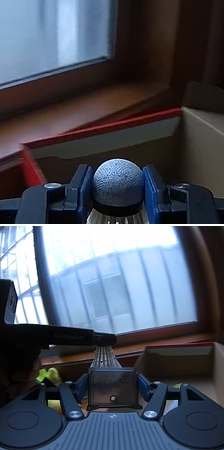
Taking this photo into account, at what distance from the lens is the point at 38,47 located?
0.63m

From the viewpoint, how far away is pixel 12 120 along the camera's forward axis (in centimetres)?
45.2

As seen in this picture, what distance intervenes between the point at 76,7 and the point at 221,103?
0.37 meters

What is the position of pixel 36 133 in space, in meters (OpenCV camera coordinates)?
(-0.104, 0.030, 0.424)

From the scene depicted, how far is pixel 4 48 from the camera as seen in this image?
57.8 cm

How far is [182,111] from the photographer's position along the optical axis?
17.96 inches

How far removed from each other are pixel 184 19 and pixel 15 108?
32.5 cm

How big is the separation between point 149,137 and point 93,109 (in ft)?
0.35

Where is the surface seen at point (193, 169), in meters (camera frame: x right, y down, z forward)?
(0.120, 0.087, 0.458)

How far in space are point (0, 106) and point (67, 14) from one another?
29.6 centimetres

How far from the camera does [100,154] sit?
41.5 centimetres

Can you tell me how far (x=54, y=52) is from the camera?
66.4 cm

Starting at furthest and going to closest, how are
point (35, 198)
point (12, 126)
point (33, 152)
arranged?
point (12, 126) → point (33, 152) → point (35, 198)

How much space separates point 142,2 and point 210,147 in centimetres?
30.1

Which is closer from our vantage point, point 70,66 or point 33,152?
point 33,152

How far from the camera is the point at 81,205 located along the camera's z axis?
10.0cm

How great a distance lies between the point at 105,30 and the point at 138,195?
48.6 cm

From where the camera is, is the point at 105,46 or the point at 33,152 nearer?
the point at 33,152

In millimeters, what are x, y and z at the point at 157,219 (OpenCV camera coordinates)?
(14, 34, 96)

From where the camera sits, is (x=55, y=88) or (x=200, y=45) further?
(x=200, y=45)

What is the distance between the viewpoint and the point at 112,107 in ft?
1.66

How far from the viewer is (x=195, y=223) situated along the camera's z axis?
0.256 ft

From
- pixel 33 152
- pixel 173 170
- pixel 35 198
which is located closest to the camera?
pixel 35 198
